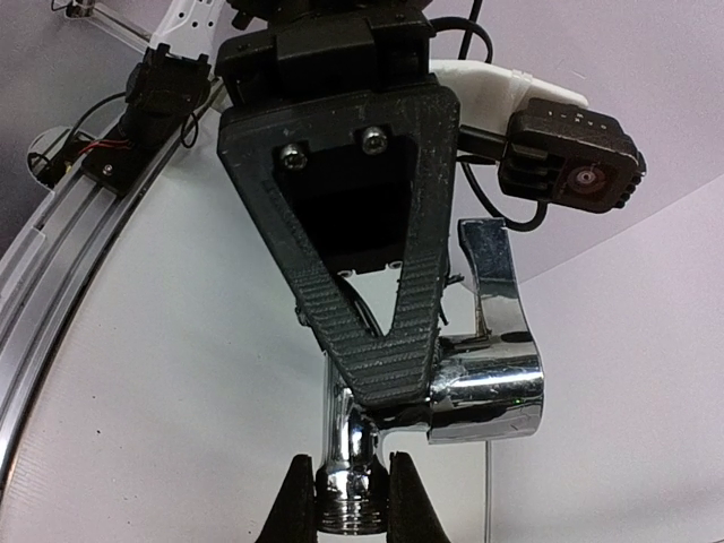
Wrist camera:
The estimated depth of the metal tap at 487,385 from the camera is 8.5 cm.
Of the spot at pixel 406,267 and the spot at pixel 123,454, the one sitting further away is the spot at pixel 123,454.
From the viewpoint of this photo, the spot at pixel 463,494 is 57.7 cm away.
